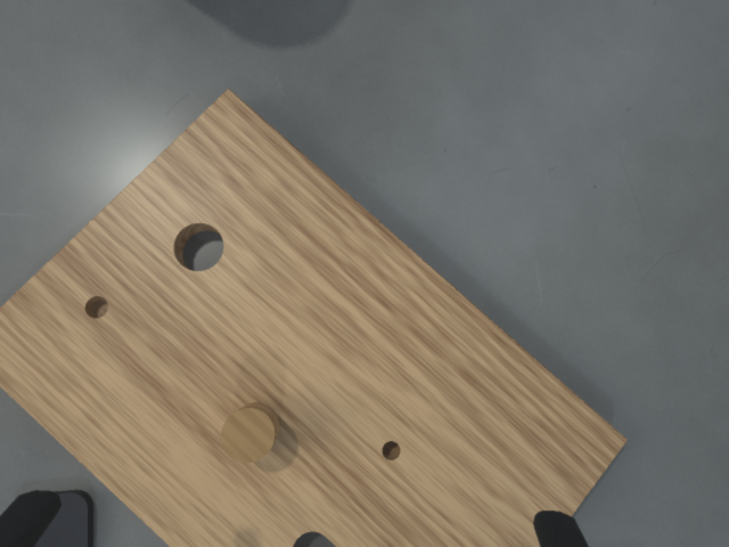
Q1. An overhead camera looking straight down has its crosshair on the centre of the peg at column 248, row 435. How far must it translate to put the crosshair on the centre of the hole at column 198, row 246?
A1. 56 mm

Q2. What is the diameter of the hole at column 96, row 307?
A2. 6 mm

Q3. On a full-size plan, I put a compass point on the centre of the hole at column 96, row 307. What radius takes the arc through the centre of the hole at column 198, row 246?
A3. 34 mm

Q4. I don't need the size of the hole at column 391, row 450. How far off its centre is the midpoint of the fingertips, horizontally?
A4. 24 mm

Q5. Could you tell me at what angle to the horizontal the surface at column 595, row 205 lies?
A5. 0 degrees

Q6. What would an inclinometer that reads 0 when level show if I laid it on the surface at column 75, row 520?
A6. 0 degrees

